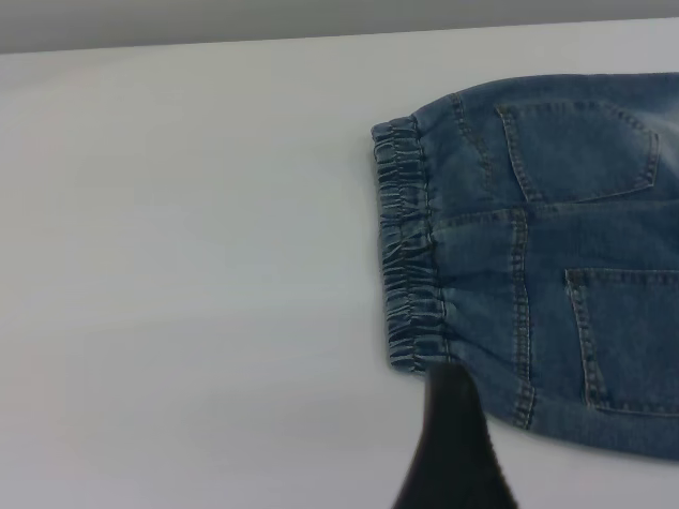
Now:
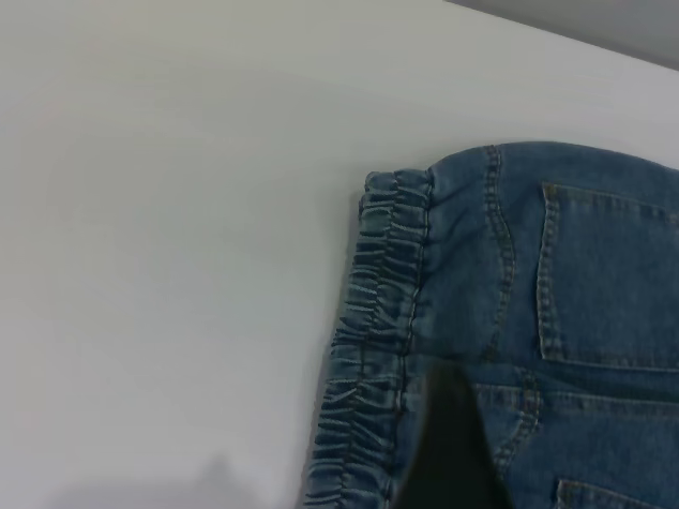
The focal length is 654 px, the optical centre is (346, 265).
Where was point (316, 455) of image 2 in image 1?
[387, 290]
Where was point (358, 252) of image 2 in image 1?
[380, 175]
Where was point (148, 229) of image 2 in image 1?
[242, 201]
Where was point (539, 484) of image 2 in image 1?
[549, 274]
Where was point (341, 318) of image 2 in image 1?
[381, 216]
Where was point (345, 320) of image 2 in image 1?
[384, 216]
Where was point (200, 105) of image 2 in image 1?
[254, 130]
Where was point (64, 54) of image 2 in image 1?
[164, 126]
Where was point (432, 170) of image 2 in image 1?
[414, 115]
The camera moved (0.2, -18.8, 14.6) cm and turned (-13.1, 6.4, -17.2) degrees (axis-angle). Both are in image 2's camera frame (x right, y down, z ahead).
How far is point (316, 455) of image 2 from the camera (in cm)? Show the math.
Match in image 1: (387, 290)
Lens distortion: small
Corrected for the turn = (387, 290) rotated by (13.1, -6.4, 17.2) degrees = (328, 141)
Disparity in y = 141 - 455 = -314 px
Pixels from centre = 141 - 265 = -124 px
Depth = (focal length * move down - pixels from centre * move ahead) / disparity = (654 * (-18.8) - (-124) * 14.6) / (-314) = (-12295.2 - (-1810.4)) / (-314) = -10484.8 / (-314) = 33.4 cm
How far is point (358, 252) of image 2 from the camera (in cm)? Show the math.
Match in image 1: (380, 175)
Lens distortion: small
Corrected for the turn = (380, 175) rotated by (13.1, -6.4, 17.2) degrees = (357, 21)
Disparity in y = 21 - 252 = -231 px
Pixels from centre = 21 - 265 = -244 px
Depth = (focal length * move down - pixels from centre * move ahead) / disparity = (654 * (-18.8) - (-244) * 14.6) / (-231) = (-12295.2 - (-3562.4)) / (-231) = -8732.8 / (-231) = 37.8 cm
